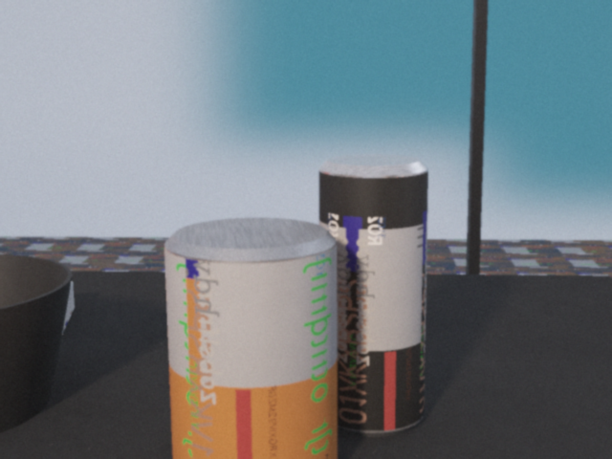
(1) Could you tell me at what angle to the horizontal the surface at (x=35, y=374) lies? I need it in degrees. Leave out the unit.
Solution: 76
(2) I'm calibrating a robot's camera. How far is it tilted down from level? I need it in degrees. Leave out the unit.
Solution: 12
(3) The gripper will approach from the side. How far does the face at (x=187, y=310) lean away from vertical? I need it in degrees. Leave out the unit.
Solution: 0
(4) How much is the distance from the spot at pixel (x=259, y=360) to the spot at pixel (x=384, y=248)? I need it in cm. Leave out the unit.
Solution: 9.1
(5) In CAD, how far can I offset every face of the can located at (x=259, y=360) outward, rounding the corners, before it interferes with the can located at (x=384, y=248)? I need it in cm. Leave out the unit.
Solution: 1.5
